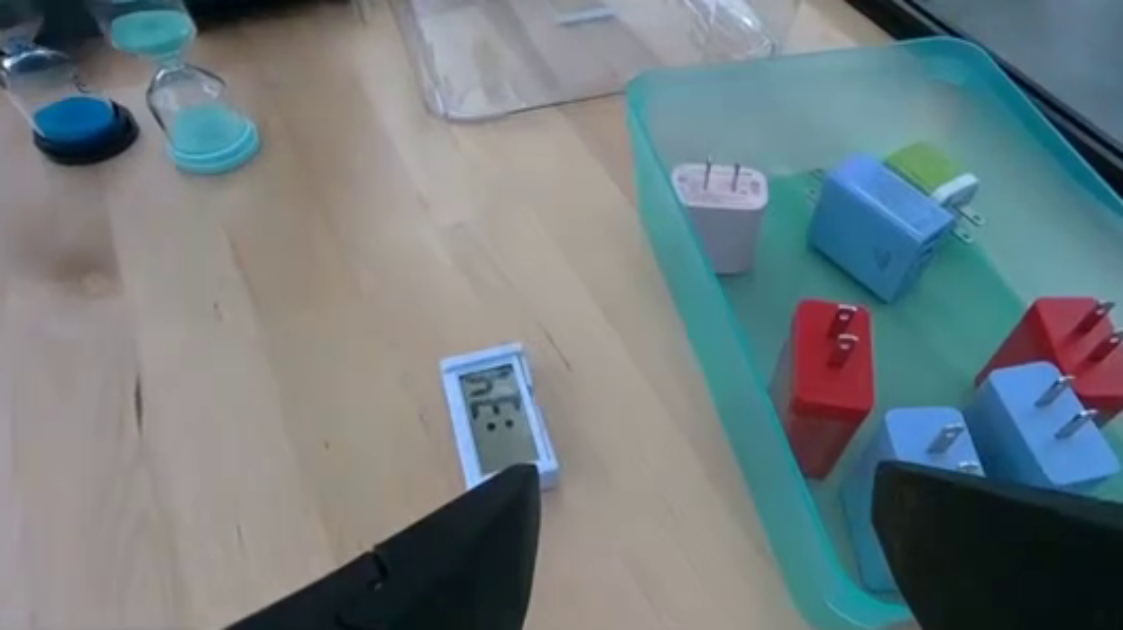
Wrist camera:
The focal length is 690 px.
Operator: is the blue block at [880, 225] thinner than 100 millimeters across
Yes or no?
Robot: Yes.
